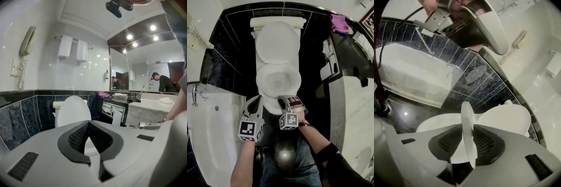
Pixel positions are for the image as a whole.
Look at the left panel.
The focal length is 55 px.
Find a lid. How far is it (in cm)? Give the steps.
Position in the image: (73, 109)
Edges: (58, 112), (87, 106)
Span in the image = sqrt((87 - 58)^2 + (112 - 106)^2) = 30 px
Physical span: about 29.5 cm
Distance = focal length * physical span / span in the image = 55 * 29.5 / 30 = 54.1 cm
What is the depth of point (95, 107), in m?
0.91
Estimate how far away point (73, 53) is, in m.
0.67
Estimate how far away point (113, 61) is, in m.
1.04
